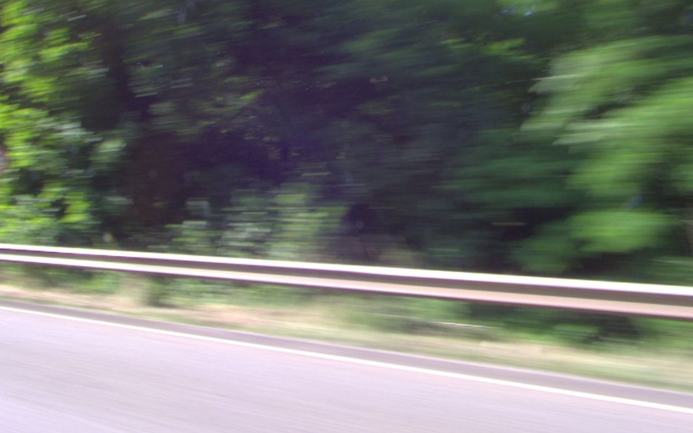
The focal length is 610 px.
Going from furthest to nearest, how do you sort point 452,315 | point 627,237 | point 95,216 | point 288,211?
point 95,216
point 288,211
point 452,315
point 627,237

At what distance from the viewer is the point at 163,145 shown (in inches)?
596

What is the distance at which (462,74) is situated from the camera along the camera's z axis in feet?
39.8

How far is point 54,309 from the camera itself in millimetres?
8346

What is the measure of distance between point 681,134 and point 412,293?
4.61 meters

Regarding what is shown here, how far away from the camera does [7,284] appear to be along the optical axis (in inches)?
403

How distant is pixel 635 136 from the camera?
873 centimetres

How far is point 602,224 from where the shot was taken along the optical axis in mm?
9455

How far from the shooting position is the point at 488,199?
407 inches

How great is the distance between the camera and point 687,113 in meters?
7.95

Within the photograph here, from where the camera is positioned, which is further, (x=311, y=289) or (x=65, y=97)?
(x=65, y=97)

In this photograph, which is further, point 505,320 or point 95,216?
point 95,216

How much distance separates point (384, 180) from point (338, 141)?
1.31m

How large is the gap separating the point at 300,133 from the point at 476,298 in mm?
6825

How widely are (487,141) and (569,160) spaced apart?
1.31 meters

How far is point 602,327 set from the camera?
1045 cm

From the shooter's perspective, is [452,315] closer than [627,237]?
No

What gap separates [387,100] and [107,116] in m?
6.57

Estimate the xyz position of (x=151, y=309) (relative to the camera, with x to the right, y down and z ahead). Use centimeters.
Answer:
(-268, 122, 824)

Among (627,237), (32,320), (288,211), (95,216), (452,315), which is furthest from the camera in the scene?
(95,216)

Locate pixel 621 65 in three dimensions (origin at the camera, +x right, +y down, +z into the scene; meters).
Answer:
(3.85, -2.05, 8.94)

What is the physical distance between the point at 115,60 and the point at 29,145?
9.12 ft

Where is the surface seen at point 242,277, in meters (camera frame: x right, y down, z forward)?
(-1.37, 0.77, 8.00)
